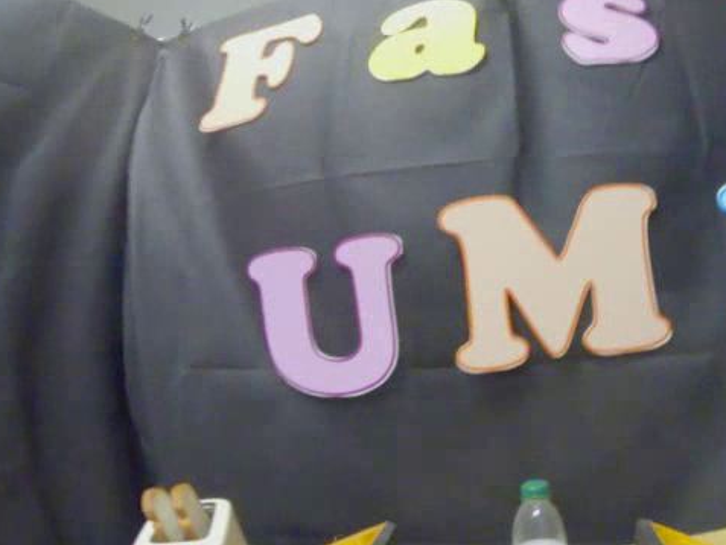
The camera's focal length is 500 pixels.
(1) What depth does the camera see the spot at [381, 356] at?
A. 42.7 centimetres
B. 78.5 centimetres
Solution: B.
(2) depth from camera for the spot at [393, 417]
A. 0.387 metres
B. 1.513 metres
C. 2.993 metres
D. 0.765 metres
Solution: D.
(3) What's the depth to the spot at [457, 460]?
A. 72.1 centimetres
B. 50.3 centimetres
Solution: A.
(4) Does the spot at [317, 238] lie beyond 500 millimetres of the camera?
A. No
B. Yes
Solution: B.
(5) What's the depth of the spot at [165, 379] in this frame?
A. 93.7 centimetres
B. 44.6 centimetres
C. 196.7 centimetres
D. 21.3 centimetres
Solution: A.
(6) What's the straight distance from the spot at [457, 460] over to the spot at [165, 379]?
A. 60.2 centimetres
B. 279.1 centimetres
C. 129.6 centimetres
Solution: A.
